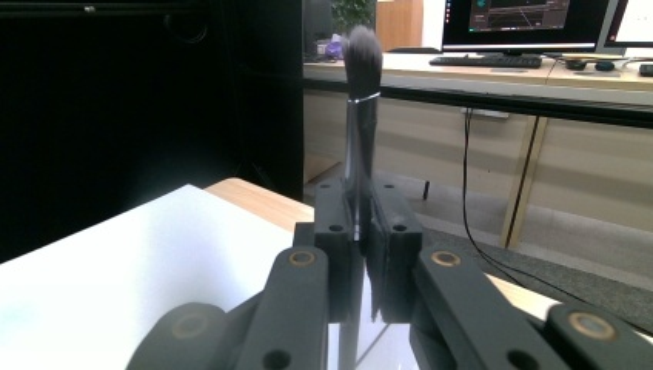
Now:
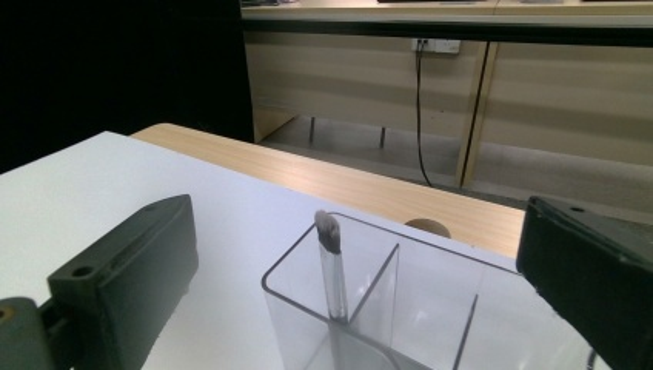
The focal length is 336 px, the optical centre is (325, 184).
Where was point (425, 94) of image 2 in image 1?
[473, 154]
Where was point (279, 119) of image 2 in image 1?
[325, 163]
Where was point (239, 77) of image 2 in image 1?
[295, 128]
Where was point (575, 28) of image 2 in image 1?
[630, 110]
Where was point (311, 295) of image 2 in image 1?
out of view
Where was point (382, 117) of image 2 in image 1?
[427, 172]
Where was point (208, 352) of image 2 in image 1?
out of view
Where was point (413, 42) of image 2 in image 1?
[462, 104]
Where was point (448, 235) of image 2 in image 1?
hidden
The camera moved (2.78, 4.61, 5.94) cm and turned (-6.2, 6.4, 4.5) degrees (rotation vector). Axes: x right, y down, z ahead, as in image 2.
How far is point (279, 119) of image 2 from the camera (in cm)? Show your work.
Same point in image 1: (325, 163)
Lens distortion: small
Without the rotation = (325, 163) rotated by (6.2, -6.4, -4.5) degrees = (284, 127)
Disparity in y = 127 - 119 = 8 px, too small to triangulate
Depth by eye: about 213.6 cm
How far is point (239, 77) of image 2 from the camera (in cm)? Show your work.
Same point in image 1: (295, 128)
Lens distortion: small
Without the rotation = (295, 128) rotated by (6.2, -6.4, -4.5) degrees = (249, 93)
Disparity in y = 93 - 77 = 16 px
Pixels from centre = 93 - 184 = -91 px
Depth = (focal length * move down - pixels from centre * move ahead) / disparity = (336 * 4.61 - (-91) * 5.94) / 16 = (1548.96 - (-540.54)) / 16 = 2089.5 / 16 = 130.6 cm
